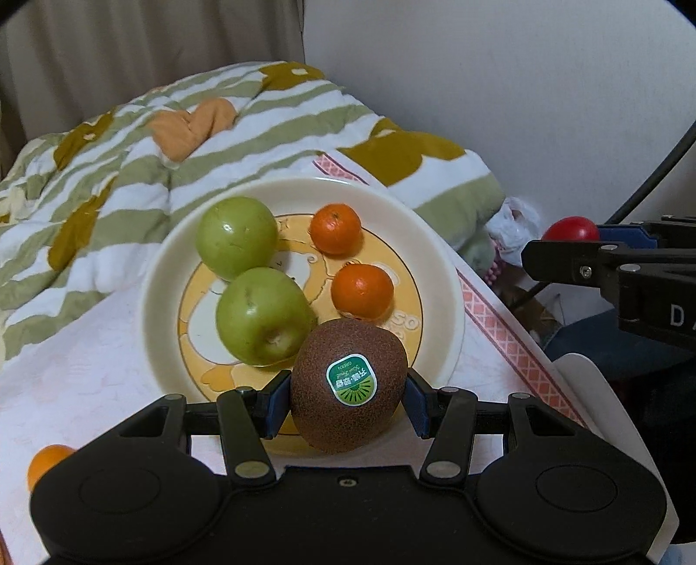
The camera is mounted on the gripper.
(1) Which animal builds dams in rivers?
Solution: The beaver
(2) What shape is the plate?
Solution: The plate is round.
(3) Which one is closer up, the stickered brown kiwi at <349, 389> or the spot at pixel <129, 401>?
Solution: The stickered brown kiwi at <349, 389>
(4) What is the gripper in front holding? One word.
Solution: Kiwi
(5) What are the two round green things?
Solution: They are green apples.
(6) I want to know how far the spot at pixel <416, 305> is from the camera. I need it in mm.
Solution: Approx. 218 millimeters
